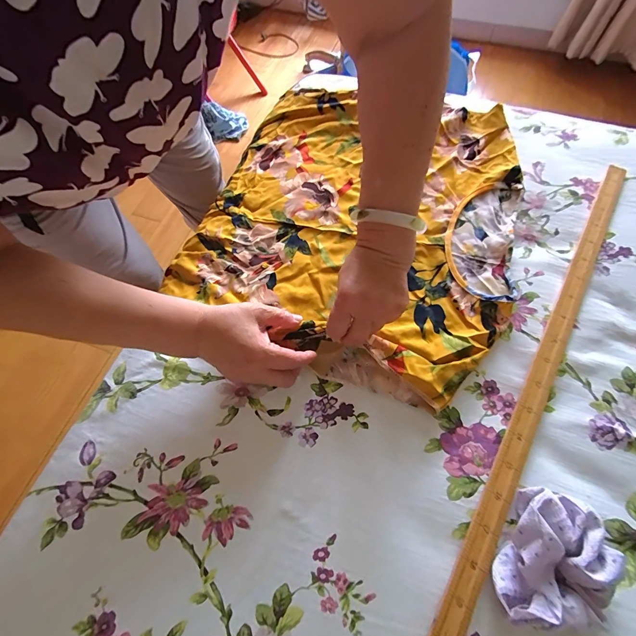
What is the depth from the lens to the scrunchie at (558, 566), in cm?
28.3
